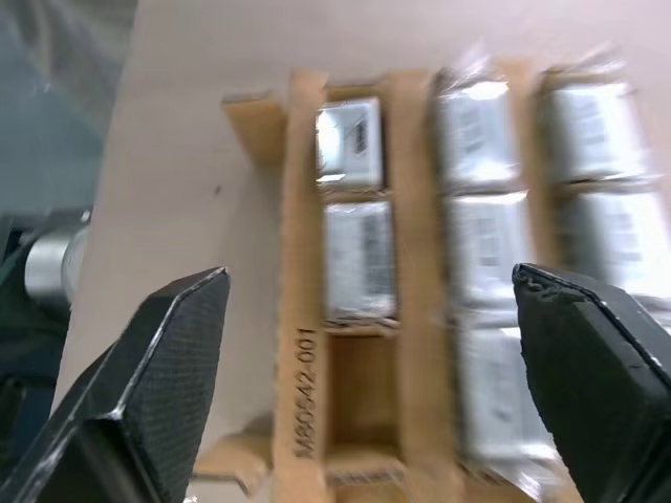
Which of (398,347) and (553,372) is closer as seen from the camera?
(553,372)

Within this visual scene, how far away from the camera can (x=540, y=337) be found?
0.09 meters

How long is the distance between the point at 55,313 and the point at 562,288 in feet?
1.24

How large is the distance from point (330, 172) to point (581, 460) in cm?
11.6

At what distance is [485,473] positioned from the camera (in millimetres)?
118

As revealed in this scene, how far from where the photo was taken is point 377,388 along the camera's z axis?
147 millimetres

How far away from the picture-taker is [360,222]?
147 mm

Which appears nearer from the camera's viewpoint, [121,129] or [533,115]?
[533,115]

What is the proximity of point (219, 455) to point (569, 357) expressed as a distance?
0.365ft

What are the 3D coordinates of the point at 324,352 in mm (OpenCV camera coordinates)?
(-2, 35, 143)

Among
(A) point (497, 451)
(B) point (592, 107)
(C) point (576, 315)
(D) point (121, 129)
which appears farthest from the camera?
(D) point (121, 129)

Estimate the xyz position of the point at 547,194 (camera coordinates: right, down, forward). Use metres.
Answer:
(0.082, -0.021, 0.157)

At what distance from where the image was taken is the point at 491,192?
0.15 metres

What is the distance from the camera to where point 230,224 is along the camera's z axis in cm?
20.2

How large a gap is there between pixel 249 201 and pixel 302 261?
0.07 metres

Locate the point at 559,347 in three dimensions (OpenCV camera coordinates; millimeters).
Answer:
(43, 18, 78)

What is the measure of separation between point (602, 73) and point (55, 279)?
15.13 inches

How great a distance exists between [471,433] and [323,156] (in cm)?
10.6

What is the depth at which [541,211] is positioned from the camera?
0.500ft

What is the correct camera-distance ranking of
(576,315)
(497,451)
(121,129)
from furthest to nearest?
(121,129) → (497,451) → (576,315)

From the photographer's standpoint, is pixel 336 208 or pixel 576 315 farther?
pixel 336 208

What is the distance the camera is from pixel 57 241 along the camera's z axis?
1.140 ft

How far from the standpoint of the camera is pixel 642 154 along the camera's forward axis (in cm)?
14.6
